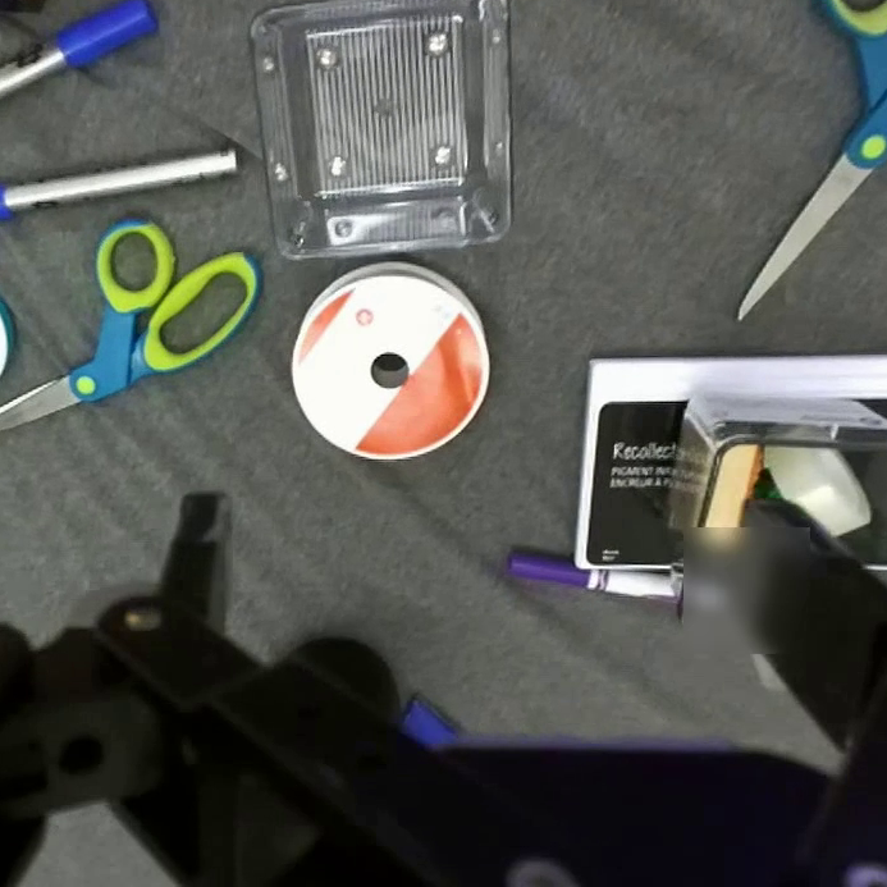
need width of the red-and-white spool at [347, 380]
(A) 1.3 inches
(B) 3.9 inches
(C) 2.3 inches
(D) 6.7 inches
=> B
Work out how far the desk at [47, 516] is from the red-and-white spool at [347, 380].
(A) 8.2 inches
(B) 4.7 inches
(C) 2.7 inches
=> A
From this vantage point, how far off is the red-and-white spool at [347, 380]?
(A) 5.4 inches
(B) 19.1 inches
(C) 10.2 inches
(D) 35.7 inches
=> B
